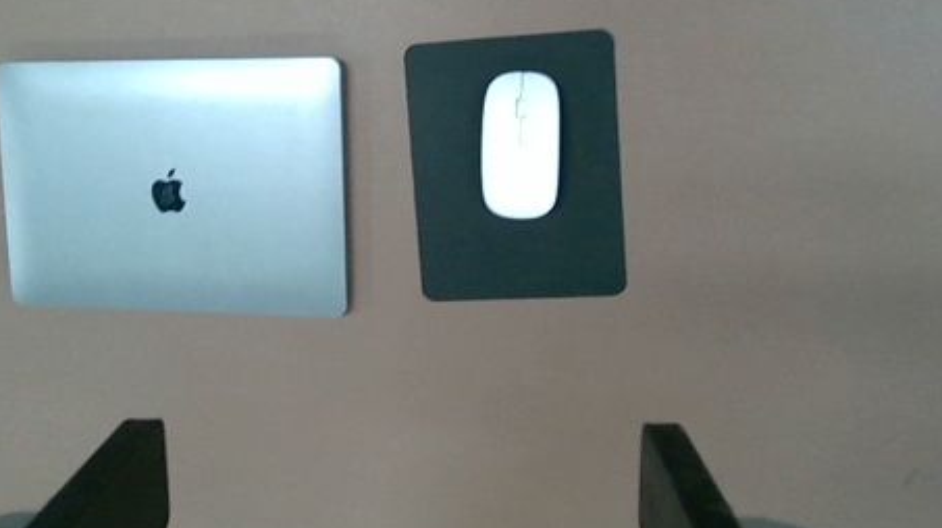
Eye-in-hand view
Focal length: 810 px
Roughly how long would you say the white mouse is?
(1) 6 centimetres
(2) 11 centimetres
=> 2
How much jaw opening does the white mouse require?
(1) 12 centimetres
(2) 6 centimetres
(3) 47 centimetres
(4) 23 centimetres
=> 2
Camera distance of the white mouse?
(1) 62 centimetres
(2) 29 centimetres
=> 1
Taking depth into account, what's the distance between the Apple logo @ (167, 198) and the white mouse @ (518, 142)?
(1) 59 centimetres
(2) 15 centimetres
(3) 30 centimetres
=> 3
